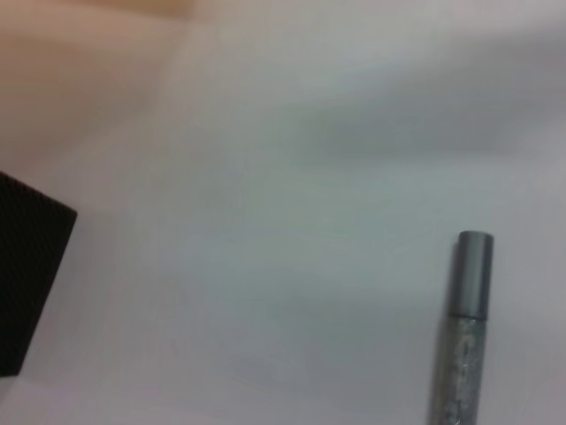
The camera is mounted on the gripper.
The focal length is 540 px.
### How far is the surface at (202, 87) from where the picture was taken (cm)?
Approximately 23.1cm.

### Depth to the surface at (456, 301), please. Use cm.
Approximately 20.1cm.

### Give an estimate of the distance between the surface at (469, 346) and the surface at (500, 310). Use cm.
Approximately 1.8cm.

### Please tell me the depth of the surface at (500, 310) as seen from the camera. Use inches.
Approximately 7.9in.

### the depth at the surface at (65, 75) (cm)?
Approximately 23.9cm.

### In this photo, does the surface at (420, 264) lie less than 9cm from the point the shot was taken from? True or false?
False.

